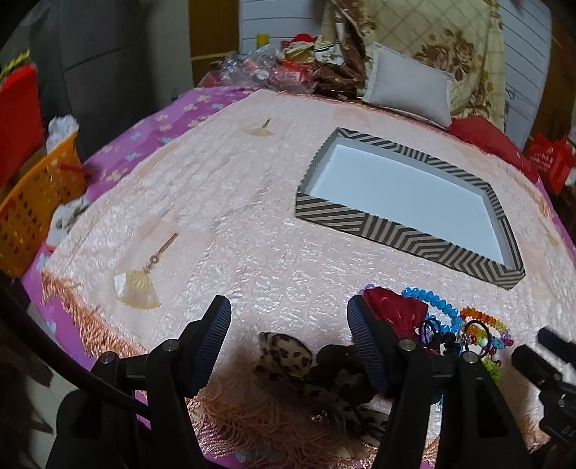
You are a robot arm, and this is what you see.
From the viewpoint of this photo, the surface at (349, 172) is 0.34 m away.
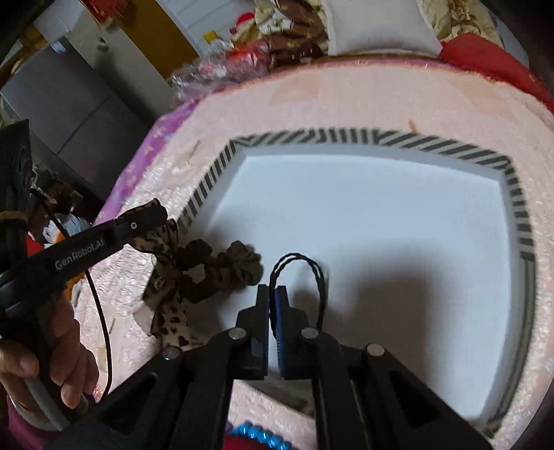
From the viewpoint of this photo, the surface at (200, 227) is 0.24 m away.
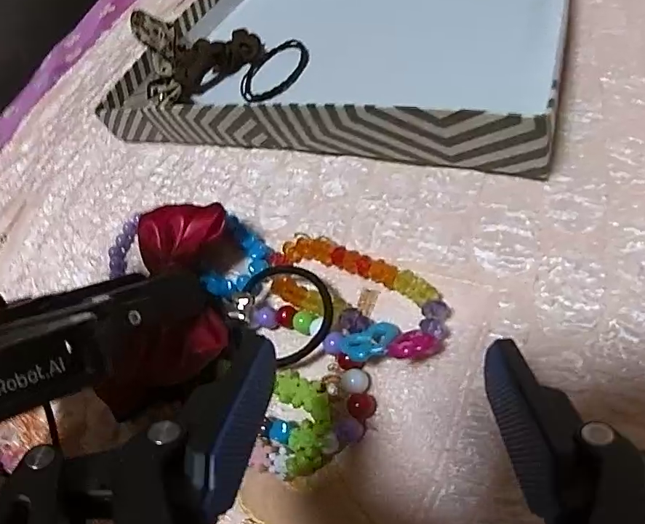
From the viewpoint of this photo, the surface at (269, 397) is 0.11 m away.
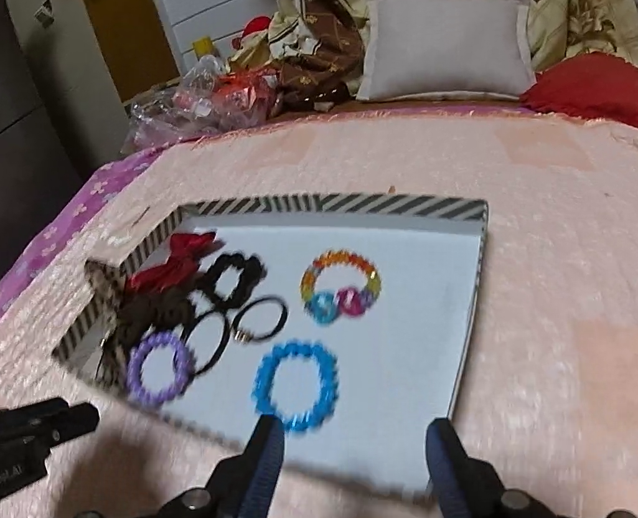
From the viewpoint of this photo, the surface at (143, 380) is 0.27 m away.
